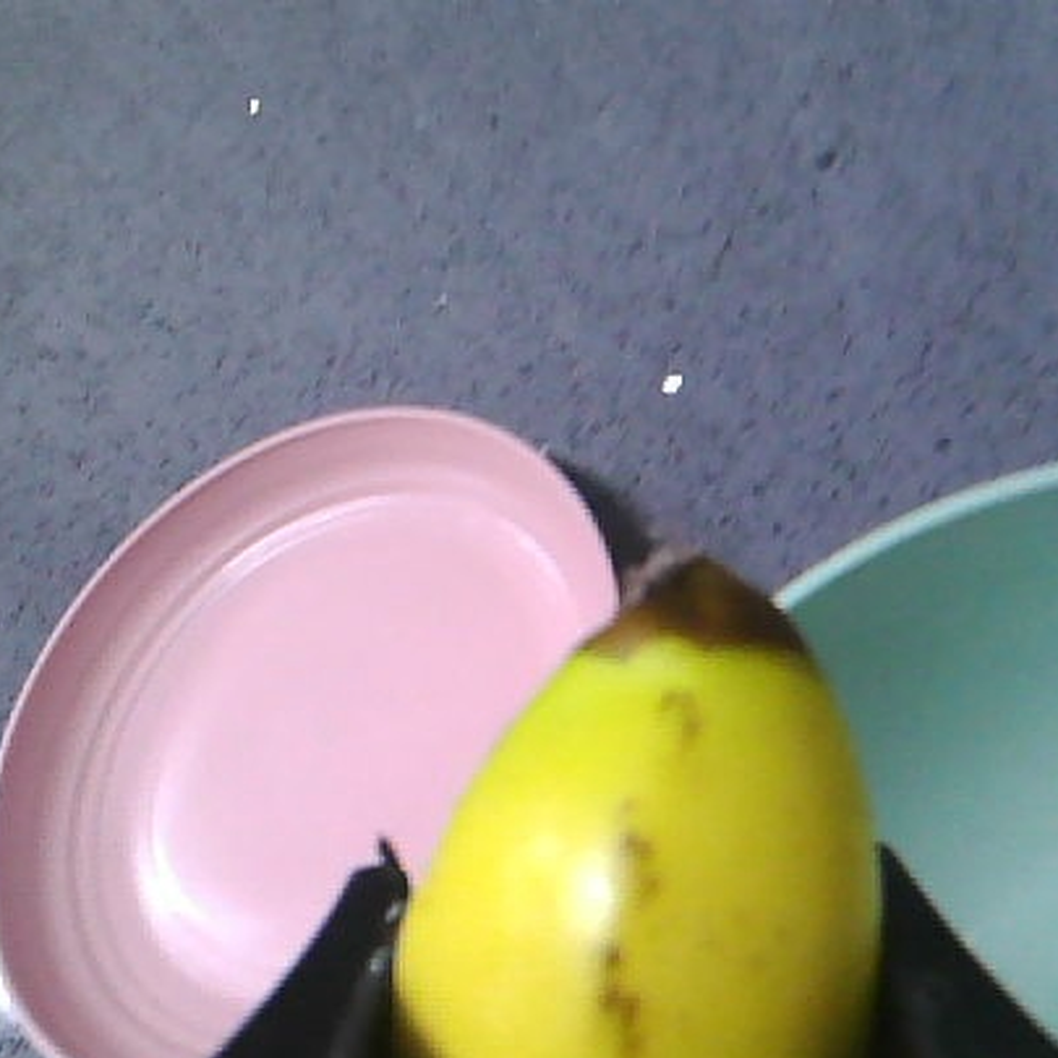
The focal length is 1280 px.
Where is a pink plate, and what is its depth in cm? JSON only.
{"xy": [275, 690], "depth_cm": 38.2}
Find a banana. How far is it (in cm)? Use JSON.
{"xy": [641, 933], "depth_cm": 8.3}
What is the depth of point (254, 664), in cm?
39.0
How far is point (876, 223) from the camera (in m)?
0.39
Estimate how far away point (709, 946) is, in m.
0.08
